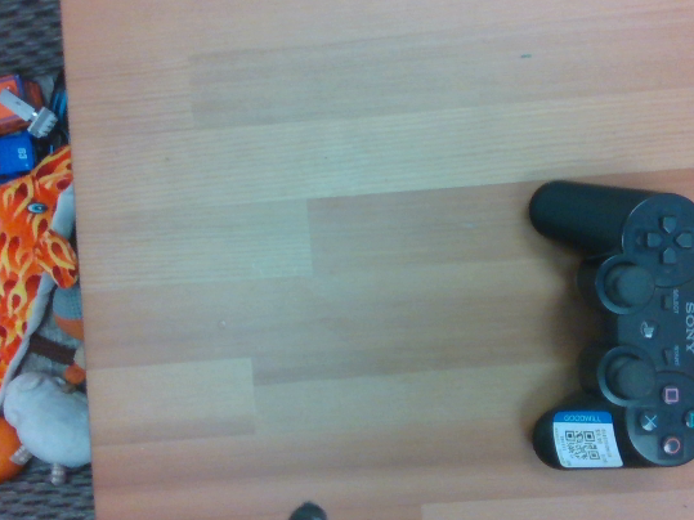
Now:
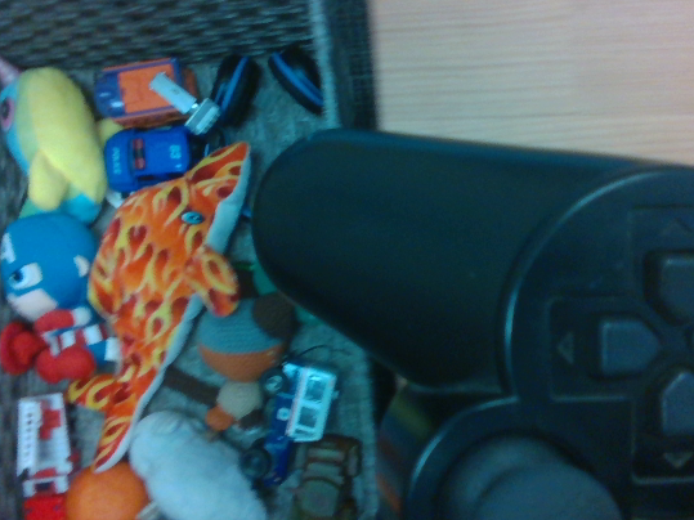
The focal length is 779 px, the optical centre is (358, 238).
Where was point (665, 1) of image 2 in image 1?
[245, 56]
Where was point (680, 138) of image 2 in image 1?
[258, 141]
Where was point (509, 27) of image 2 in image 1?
[151, 75]
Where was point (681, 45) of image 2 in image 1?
[256, 83]
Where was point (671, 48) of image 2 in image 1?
[250, 85]
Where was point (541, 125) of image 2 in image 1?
[175, 136]
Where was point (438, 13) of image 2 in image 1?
[106, 67]
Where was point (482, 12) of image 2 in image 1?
[134, 65]
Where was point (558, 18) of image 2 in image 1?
[181, 68]
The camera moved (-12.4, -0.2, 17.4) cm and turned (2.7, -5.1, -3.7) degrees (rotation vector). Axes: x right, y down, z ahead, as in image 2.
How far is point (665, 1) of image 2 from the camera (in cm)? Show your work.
Match in image 1: (245, 56)
Lens distortion: small
Corrected for the turn = (245, 56) rotated by (-2.7, 5.1, 3.7) degrees = (326, 91)
Disparity in x = 326 - 665 = -339 px
Pixels from centre = 326 - 358 = -32 px
Depth = (focal length · move right - pixels from centre · move ahead) / disparity = (779 · (-12.4) - (-32) · 17.4) / (-339) = (-9659.6 - (-556.8)) / (-339) = -9102.8 / (-339) = 26.9 cm
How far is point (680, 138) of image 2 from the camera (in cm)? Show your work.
Match in image 1: (258, 141)
Lens distortion: small
Corrected for the turn = (258, 141) rotated by (-2.7, 5.1, 3.7) degrees = (333, 175)
Disparity in x = 333 - 680 = -347 px
Pixels from centre = 333 - 358 = -25 px
Depth = (focal length · move right - pixels from centre · move ahead) / disparity = (779 · (-12.4) - (-25) · 17.4) / (-347) = (-9659.6 - (-435)) / (-347) = -9224.6 / (-347) = 26.6 cm
